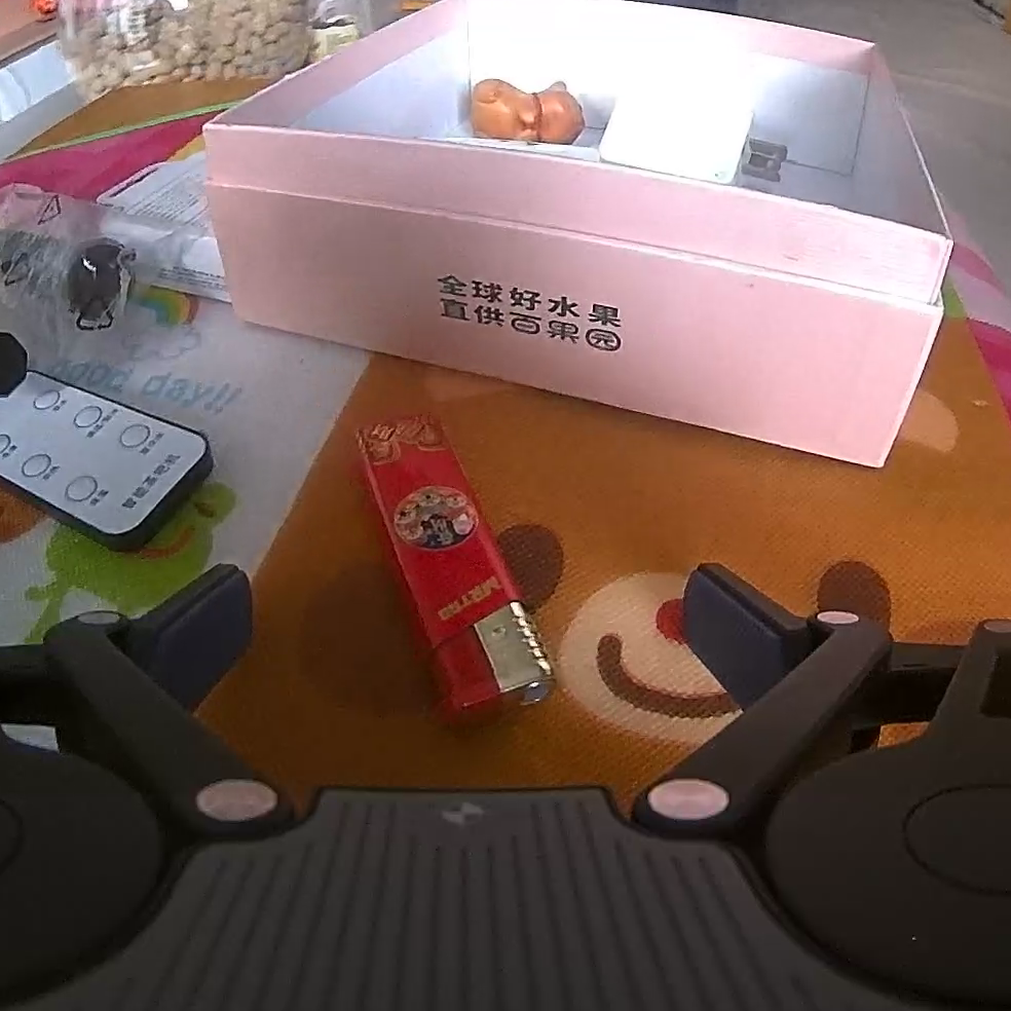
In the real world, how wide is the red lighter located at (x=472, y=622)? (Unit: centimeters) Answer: 2.1 centimeters
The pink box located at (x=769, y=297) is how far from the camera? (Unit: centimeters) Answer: 17.2 centimeters
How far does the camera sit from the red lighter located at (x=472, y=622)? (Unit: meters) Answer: 0.147 meters
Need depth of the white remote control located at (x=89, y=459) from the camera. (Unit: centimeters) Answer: 19.3 centimeters
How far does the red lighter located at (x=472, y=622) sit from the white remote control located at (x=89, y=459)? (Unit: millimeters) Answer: 118 millimeters
